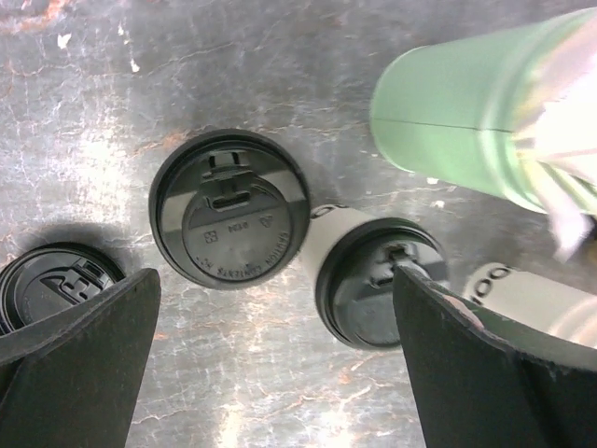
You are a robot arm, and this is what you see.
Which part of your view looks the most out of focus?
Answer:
The right side looks blurriest, especially the pale material near the green container.
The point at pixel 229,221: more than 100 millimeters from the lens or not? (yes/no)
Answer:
Yes
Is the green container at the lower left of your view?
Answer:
No, it's at the upper right.
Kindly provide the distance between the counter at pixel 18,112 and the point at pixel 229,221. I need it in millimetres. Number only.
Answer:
186
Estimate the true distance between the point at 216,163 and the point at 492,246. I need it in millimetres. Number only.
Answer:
327
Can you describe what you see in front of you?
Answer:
I'm looking down at a worn, grey, speckled surface with several round black lids on it, at least one of them on a white cup. A light green container with pale material at its open end is at the upper right, and another white object is at the right edge. My two dark gripper fingers reach in from the bottom corners.
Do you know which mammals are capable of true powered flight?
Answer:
Bats are the only mammals capable of true powered flight.
